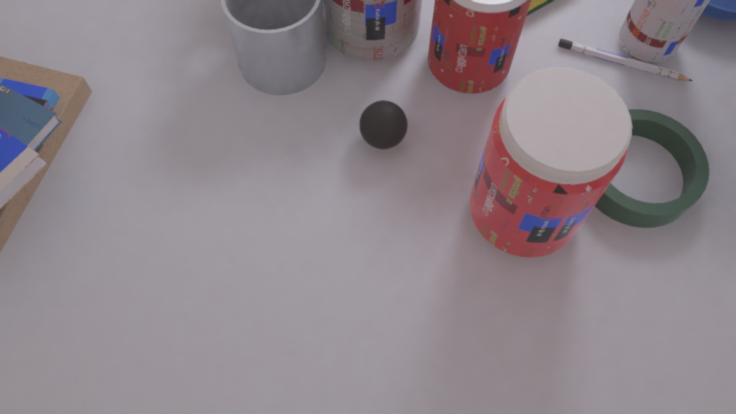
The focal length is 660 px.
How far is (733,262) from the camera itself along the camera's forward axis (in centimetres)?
51.3

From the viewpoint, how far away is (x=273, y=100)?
578 millimetres

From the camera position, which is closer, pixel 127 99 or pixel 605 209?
pixel 605 209

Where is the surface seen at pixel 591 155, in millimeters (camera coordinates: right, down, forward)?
(135, -31, 401)

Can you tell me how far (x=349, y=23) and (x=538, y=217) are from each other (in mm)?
231

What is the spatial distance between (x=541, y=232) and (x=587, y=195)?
5.7 centimetres

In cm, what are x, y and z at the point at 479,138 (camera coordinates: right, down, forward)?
(9.4, -5.8, 56.2)

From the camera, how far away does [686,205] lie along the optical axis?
1.665 ft

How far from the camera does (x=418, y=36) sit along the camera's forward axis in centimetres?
60.9

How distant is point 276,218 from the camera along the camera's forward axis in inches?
20.82

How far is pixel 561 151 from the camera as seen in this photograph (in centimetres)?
40.2

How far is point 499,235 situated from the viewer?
0.493 meters

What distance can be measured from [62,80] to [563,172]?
16.44 inches

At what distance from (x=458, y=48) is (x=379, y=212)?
0.476 ft

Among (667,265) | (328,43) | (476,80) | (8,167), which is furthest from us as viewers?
(328,43)

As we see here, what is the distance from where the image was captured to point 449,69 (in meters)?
0.556

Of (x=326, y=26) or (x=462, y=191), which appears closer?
(x=462, y=191)
